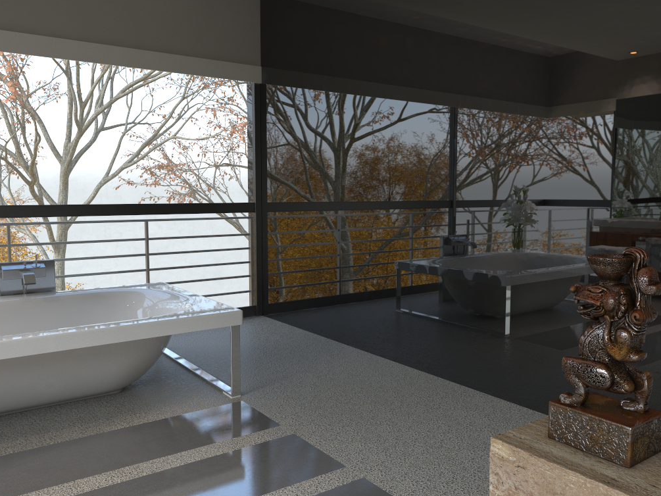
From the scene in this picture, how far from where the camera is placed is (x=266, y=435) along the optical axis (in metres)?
2.84

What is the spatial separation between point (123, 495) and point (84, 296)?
6.46 feet

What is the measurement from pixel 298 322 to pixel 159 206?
1545mm

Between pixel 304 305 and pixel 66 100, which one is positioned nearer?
pixel 304 305

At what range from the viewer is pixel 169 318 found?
311cm

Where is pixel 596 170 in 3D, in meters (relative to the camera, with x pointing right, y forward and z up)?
(1.27, 2.79, 0.37)

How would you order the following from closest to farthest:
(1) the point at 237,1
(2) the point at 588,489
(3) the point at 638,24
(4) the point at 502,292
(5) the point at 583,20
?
(2) the point at 588,489 < (3) the point at 638,24 < (5) the point at 583,20 < (4) the point at 502,292 < (1) the point at 237,1

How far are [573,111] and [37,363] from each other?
9.70 feet

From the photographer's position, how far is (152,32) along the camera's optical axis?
4773 mm

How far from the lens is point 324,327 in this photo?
187 inches

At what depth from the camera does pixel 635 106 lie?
2626mm

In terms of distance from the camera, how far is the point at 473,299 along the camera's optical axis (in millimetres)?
3459

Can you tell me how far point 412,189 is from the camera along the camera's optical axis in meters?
3.82

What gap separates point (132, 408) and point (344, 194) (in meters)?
2.14

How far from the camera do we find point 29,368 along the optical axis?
2.93 metres

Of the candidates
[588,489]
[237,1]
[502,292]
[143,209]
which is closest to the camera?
[588,489]

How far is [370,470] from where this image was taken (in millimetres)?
2482

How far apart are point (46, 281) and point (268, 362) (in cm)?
161

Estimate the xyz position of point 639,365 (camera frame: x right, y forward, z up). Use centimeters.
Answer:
(142, 268, -54)

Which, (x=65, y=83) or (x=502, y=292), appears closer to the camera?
(x=502, y=292)

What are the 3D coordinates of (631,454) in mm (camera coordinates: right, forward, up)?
(518, 1008, -356)

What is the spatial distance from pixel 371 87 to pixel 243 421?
95.0 inches

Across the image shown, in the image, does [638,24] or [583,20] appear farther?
[583,20]
